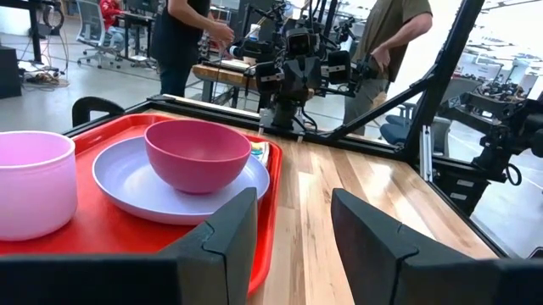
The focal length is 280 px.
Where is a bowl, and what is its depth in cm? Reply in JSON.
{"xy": [198, 152], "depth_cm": 45.1}
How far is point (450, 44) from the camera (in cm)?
64.3
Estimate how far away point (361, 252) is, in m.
0.077
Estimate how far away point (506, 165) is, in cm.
75.8
